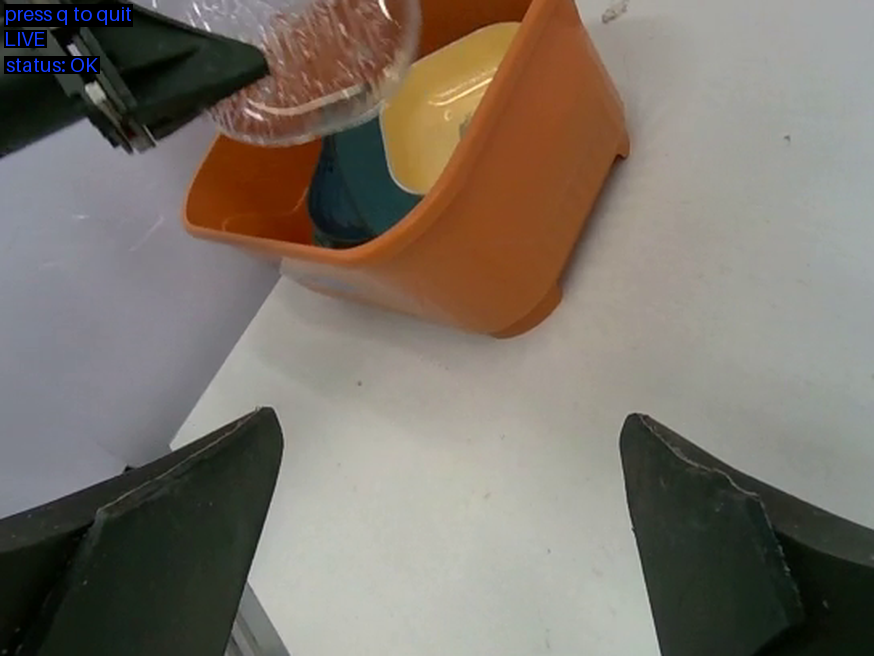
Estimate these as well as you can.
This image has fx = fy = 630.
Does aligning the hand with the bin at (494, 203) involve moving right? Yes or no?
Yes.

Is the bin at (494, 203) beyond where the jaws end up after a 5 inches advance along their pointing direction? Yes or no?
Yes.

